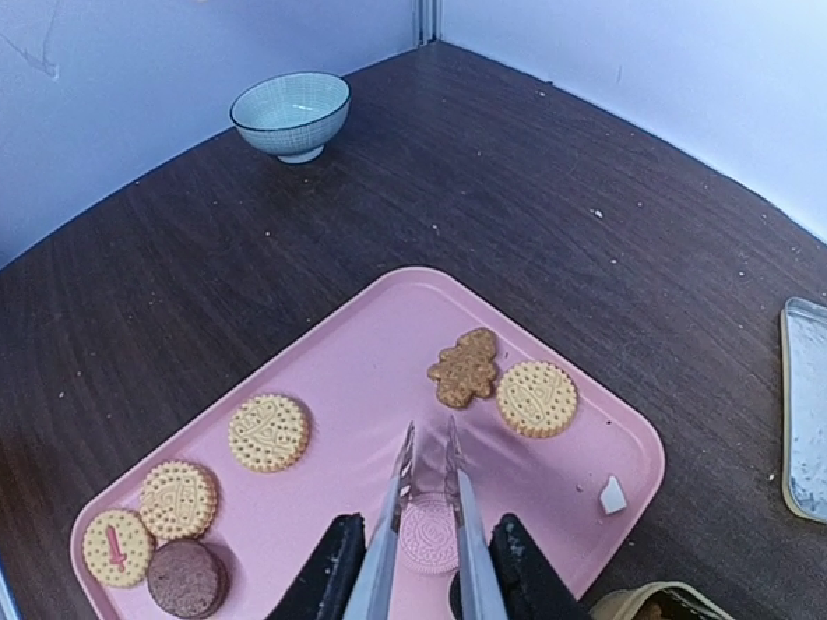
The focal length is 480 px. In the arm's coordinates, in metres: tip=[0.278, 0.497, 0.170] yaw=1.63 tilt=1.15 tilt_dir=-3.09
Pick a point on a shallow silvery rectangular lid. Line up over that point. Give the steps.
Shallow silvery rectangular lid: at (820, 340)
Where the gripper would land: (429, 590)
Error right in the picture ≈ 0.325 m
Error up in the picture ≈ 0.134 m
Picture right, in the arm's axes = (cos(yaw), sin(yaw)) = (cos(1.63), sin(1.63)) = (-0.059, 0.998)
Picture up, in the arm's axes = (-sin(yaw), cos(yaw)) = (-0.998, -0.059)
Move = error right * picture right + error up * picture up = 0.325 * (-0.059, 0.998) + 0.134 * (-0.998, -0.059) = (-0.153, 0.316) m
Target = tip + move = (0.278, 0.497) + (-0.153, 0.316) = (0.125, 0.813) m
Length of the move = sqrt((-0.153)^2 + 0.316^2) = 0.351 m
Lined up before the move (within 0.02 m)? 0.351 >= 0.02, so no
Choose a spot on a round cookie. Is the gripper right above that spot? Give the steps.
Round cookie: at (534, 393)
Where the gripper would land: (429, 590)
Error right in the picture ≈ 0.063 m
Error up in the picture ≈ 0.108 m
Picture right, in the arm's axes = (cos(yaw), sin(yaw)) = (cos(1.63), sin(1.63)) = (-0.059, 0.998)
Picture up, in the arm's axes = (-sin(yaw), cos(yaw)) = (-0.998, -0.059)
Move = error right * picture right + error up * picture up = 0.063 * (-0.059, 0.998) + 0.108 * (-0.998, -0.059) = (-0.112, 0.057) m
Target = tip + move = (0.278, 0.497) + (-0.112, 0.057) = (0.166, 0.554) m
Length of the move = sqrt((-0.112)^2 + 0.057^2) = 0.126 m
Lined up (within 0.02 m)? 0.126 >= 0.02, so no
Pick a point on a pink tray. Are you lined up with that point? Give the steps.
Pink tray: at (358, 367)
Where the gripper would land: (429, 590)
Error right in the picture ≈ -0.041 m
Error up in the picture ≈ 0.133 m
Picture right, in the arm's axes = (cos(yaw), sin(yaw)) = (cos(1.63), sin(1.63)) = (-0.059, 0.998)
Picture up, in the arm's axes = (-sin(yaw), cos(yaw)) = (-0.998, -0.059)
Move = error right * picture right + error up * picture up = -0.041 * (-0.059, 0.998) + 0.133 * (-0.998, -0.059) = (-0.130, -0.049) m
Target = tip + move = (0.278, 0.497) + (-0.130, -0.049) = (0.148, 0.448) m
Length of the move = sqrt((-0.130)^2 + (-0.049)^2) = 0.139 m
Lined up (within 0.02 m)? 0.139 >= 0.02, so no
